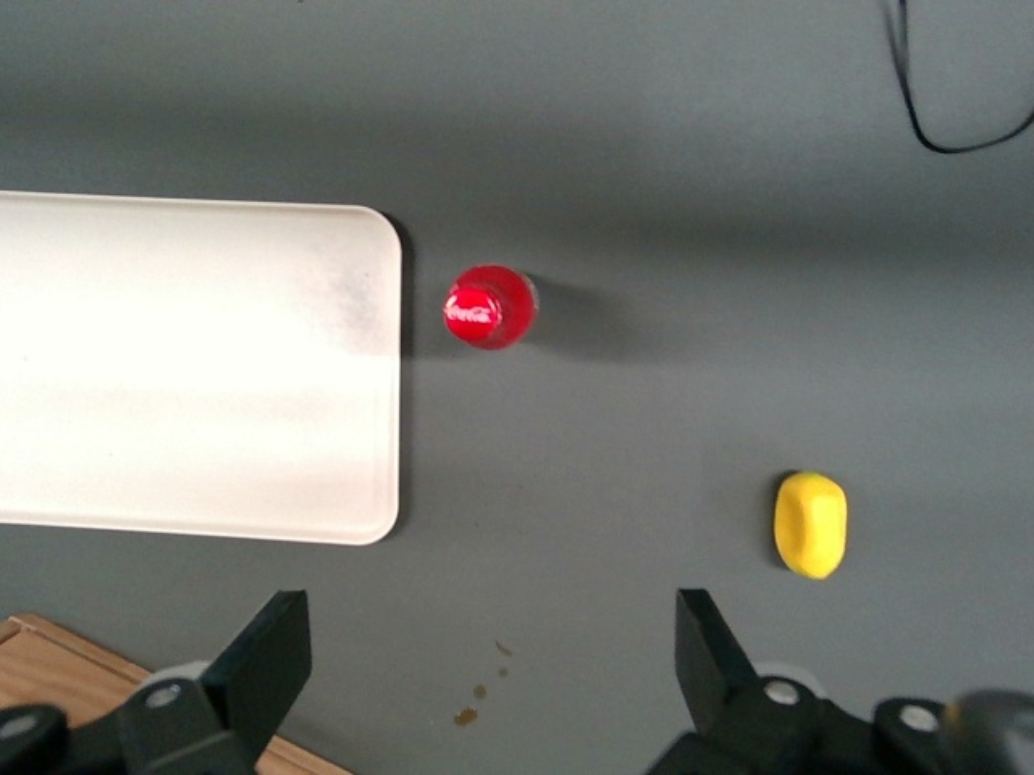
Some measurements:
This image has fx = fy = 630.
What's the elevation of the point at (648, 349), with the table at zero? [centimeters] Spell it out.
Zero centimetres
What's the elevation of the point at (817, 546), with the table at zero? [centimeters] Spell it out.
Five centimetres
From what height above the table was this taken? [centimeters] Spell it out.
Forty-eight centimetres
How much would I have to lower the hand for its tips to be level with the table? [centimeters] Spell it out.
Thirty-four centimetres
